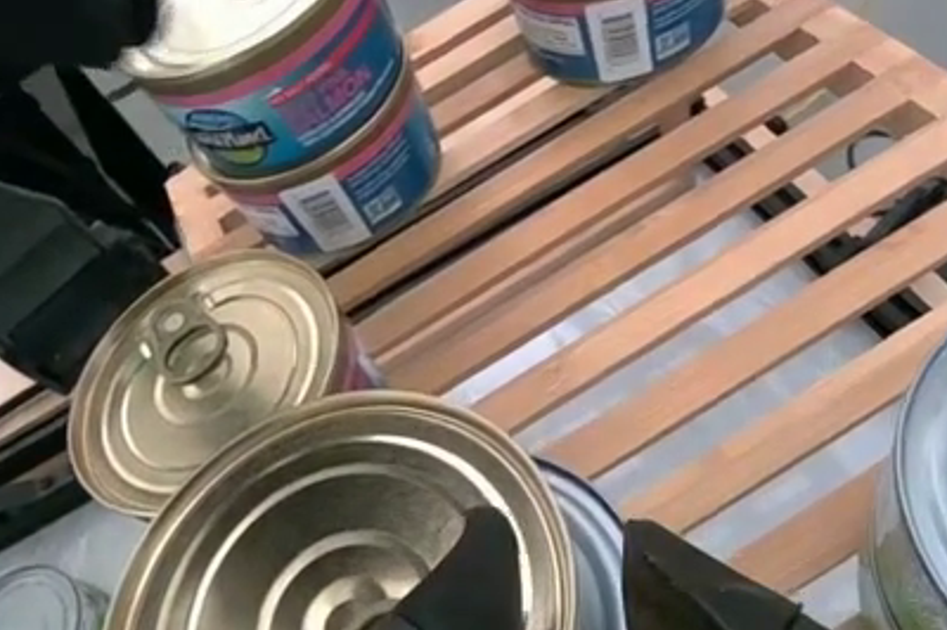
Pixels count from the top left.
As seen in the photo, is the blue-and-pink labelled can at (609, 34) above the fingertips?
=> Yes.
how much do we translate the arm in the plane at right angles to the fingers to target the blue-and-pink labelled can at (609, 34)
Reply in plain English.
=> Just 2.6 cm to the right and 8.6 cm up.
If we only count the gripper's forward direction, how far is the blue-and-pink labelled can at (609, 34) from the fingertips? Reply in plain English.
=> 19.8 cm forward.
